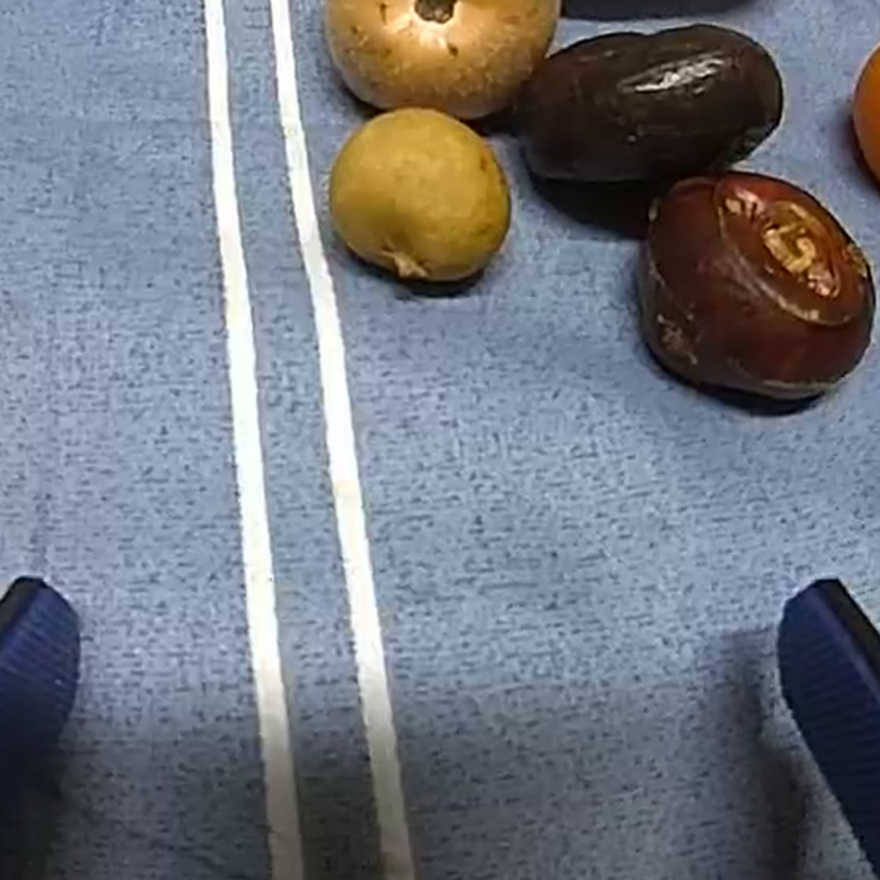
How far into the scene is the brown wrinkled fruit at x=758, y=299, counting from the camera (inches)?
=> The brown wrinkled fruit at x=758, y=299 sits about 5.5 inches away.
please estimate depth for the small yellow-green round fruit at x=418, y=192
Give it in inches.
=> Looks like 5.7 inches.
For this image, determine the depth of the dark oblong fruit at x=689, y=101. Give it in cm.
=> The dark oblong fruit at x=689, y=101 sits about 14.8 centimetres away.
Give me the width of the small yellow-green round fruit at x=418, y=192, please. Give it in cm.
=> About 2.9 centimetres, judging by the image.
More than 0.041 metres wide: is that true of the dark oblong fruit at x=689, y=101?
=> nope
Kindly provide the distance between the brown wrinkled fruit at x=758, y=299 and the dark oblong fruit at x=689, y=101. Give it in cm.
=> About 3.4 centimetres.
